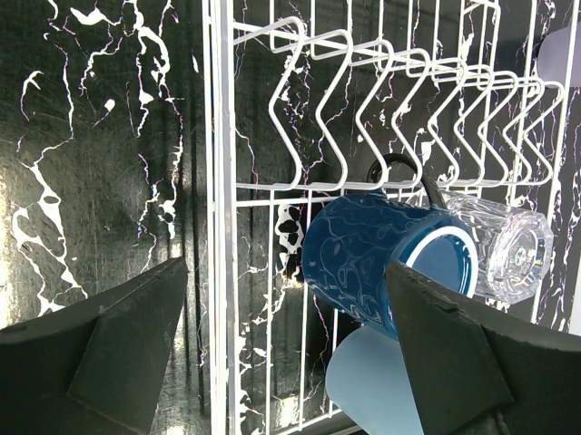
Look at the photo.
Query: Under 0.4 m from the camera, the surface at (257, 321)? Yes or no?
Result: Yes
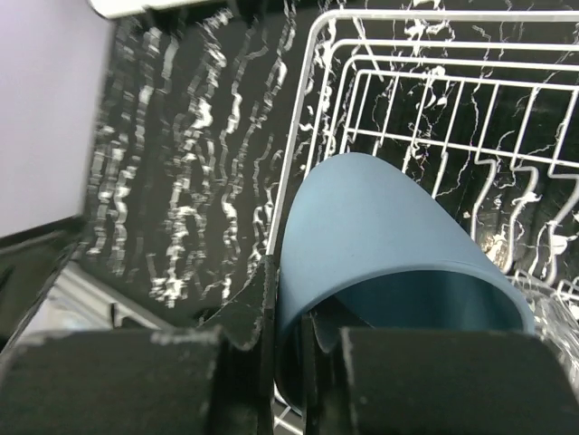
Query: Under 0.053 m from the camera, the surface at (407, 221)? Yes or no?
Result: No
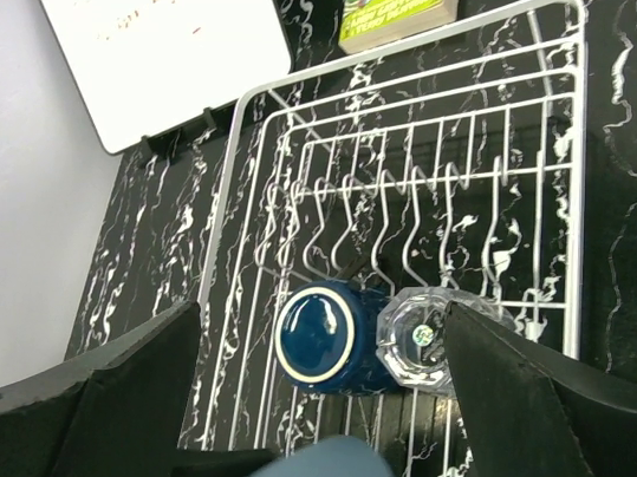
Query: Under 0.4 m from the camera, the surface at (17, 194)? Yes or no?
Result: No
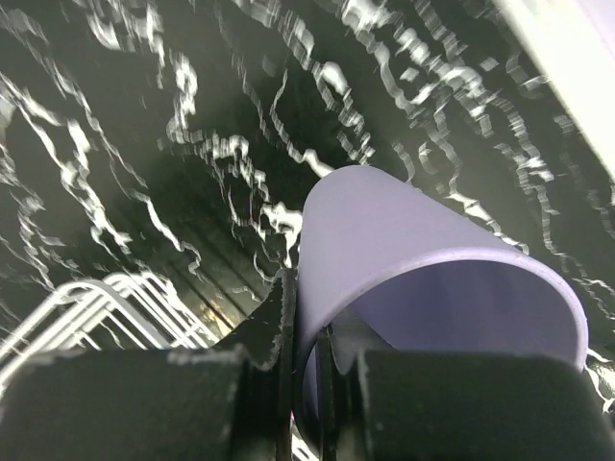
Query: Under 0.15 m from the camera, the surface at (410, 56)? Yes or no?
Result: No
